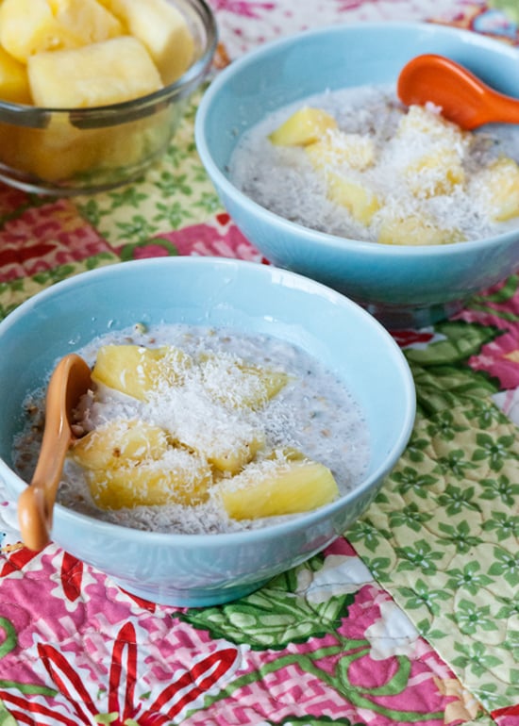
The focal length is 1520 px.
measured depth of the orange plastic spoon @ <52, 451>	0.479 meters
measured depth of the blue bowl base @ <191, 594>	0.504 meters
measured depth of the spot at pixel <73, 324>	0.564 meters
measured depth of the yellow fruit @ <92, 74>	0.652 meters
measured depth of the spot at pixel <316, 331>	0.573 meters
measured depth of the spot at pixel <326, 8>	0.859 meters
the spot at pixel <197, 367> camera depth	0.548 meters
